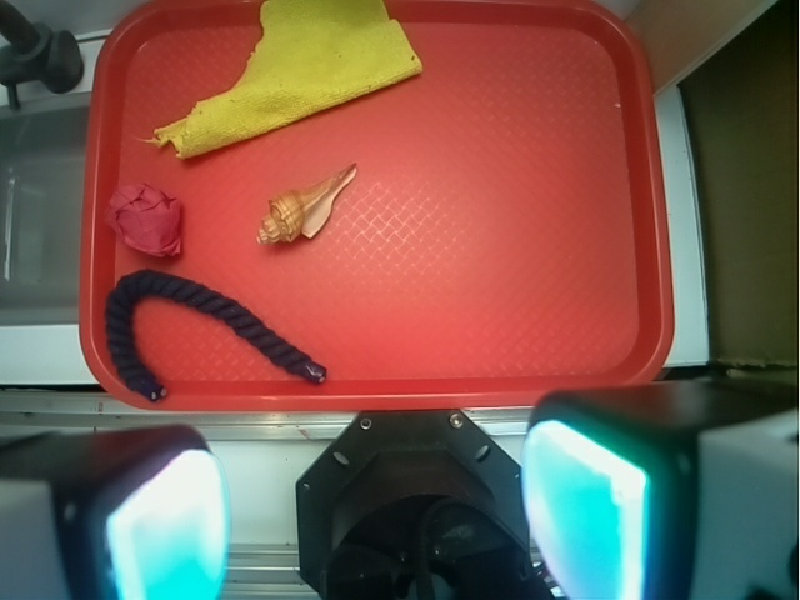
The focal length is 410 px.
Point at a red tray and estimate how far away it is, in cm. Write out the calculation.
Location: (525, 189)
Edge pixels: (84, 205), (665, 205)
Apparent size = 665 − 84 = 581 px
Real size ≈ 42.4 cm
Distance = focal length × real size / apparent size = 410 × 42.4 / 581 = 29.9 cm
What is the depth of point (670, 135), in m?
0.309
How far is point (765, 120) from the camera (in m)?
0.240
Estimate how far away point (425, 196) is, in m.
0.300
